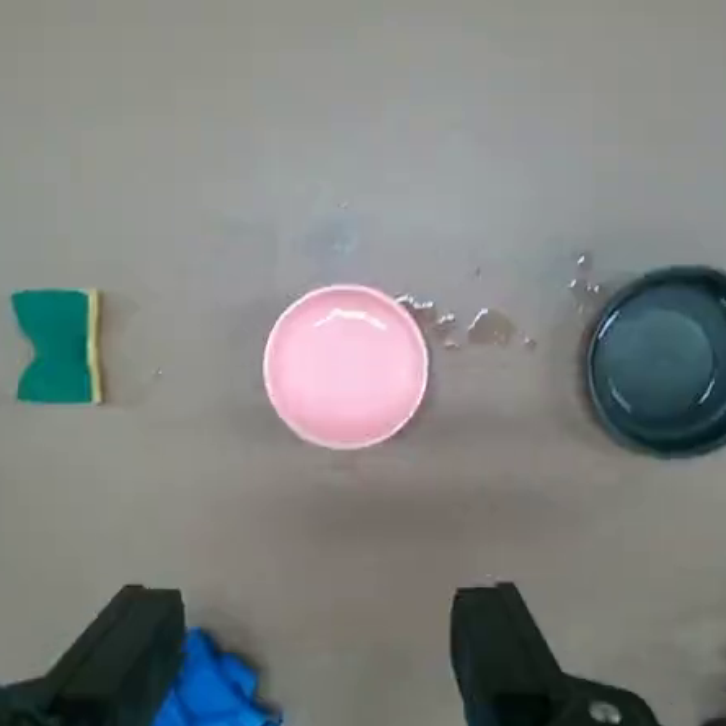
**Question:** If the right half of the photo were blacked out, could you still see the sponge?
**Answer:** yes

**Question:** To set a cup down as far from the sponge as possible, which side of the image should it go on, left or right?
**Answer:** right

